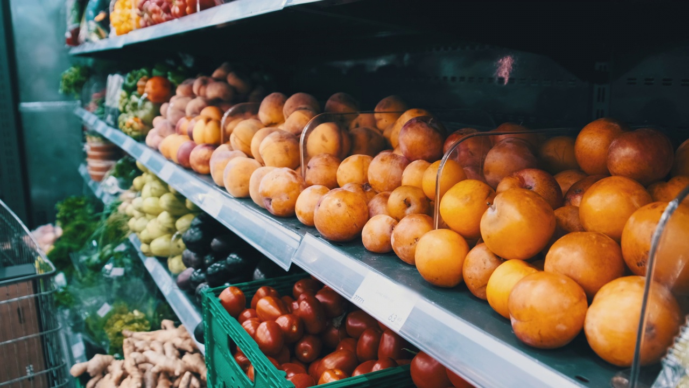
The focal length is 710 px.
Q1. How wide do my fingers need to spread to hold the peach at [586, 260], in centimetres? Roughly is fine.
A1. 7 cm.

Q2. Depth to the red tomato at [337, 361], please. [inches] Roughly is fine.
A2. 37 in.

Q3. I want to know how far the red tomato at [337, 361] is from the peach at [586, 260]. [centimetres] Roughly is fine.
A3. 44 cm.

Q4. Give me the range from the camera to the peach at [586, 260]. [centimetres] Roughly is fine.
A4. 61 cm.

